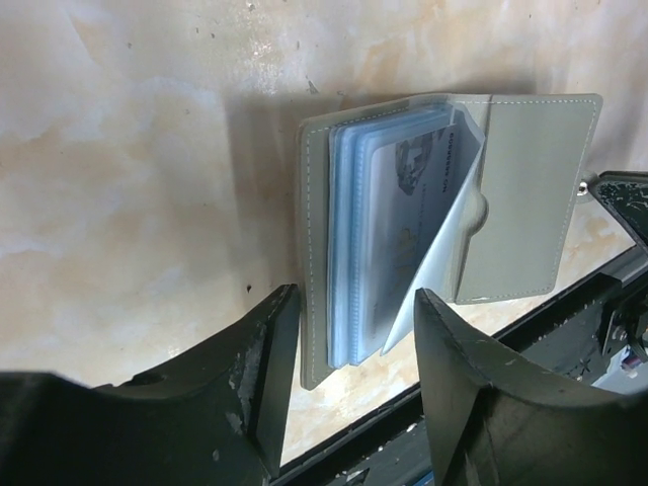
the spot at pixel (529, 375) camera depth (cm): 7.3
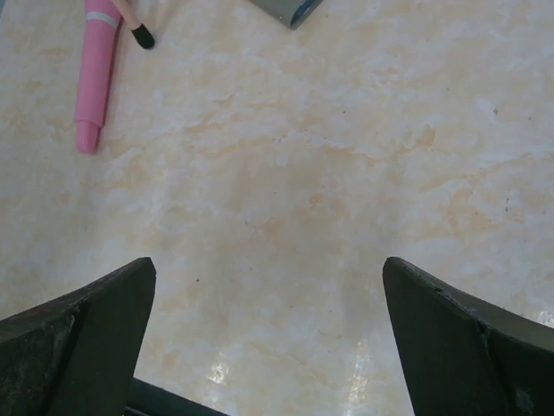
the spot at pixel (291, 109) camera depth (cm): 39.3
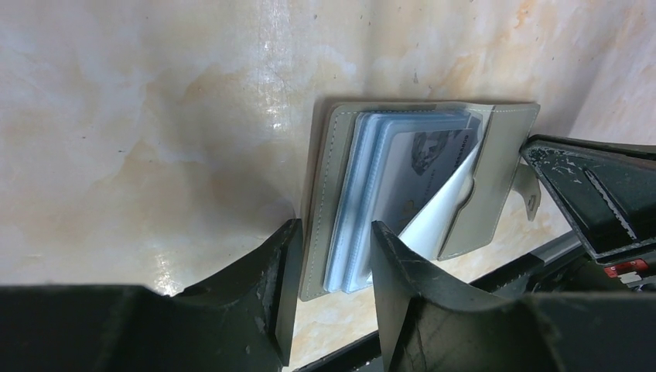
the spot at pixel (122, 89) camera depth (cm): 9.3
